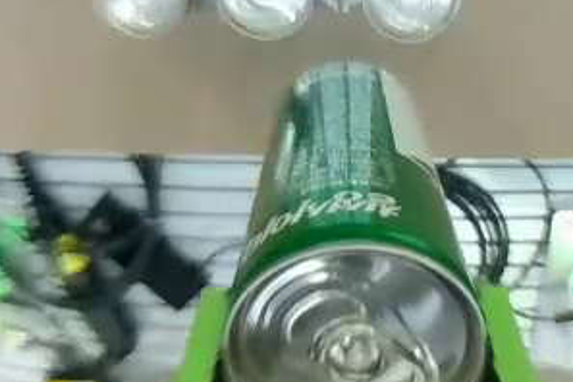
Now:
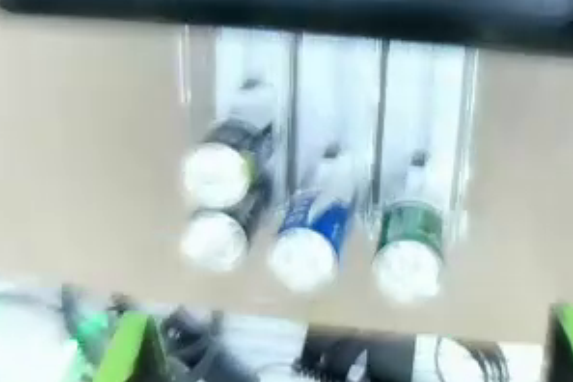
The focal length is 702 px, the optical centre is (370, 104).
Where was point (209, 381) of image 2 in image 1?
[149, 284]
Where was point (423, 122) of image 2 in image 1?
out of view
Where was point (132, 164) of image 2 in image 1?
out of view
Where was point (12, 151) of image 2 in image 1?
out of view
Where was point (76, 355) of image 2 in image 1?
out of view
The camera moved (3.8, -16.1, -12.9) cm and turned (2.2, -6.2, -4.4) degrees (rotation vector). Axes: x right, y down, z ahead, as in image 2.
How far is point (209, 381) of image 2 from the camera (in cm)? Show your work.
Same point in image 1: (149, 284)
Lens distortion: too large to triangulate
Depth by eye ≈ 87.3 cm
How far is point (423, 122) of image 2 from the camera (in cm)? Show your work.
Same point in image 1: out of view, so can't triangulate
Depth by eye ≈ 60.2 cm
